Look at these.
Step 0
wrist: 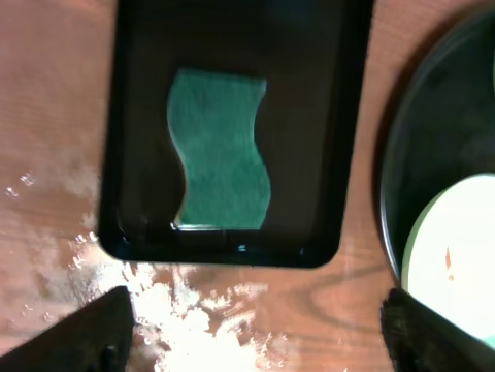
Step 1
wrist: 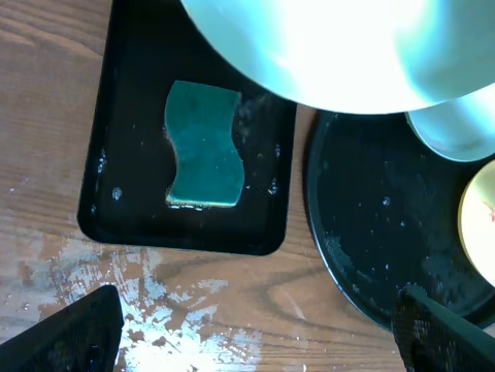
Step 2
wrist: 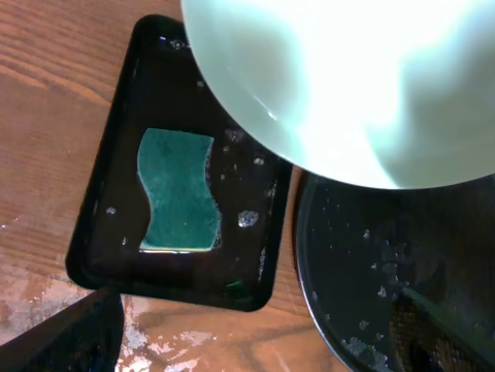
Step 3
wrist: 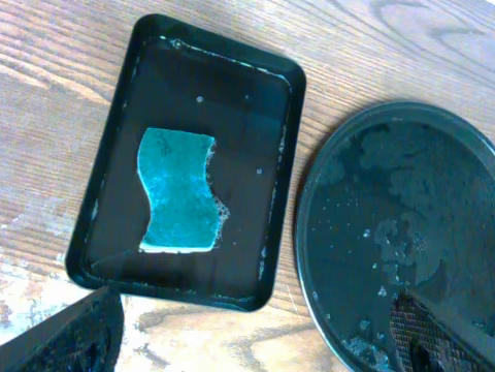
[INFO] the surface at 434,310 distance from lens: 7.5 centimeters
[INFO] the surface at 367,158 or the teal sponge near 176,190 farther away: The surface at 367,158
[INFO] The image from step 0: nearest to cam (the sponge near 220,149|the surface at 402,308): The surface at 402,308
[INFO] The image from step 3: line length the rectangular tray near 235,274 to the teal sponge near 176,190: 10.6 centimeters
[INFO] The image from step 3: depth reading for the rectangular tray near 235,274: 35.0 centimeters
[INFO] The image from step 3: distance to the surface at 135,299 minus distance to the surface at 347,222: -6.7 centimeters
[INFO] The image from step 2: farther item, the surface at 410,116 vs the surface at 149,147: The surface at 149,147
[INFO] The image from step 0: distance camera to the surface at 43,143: 25.4 centimeters
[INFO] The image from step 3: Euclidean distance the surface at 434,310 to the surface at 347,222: 32.7 centimeters
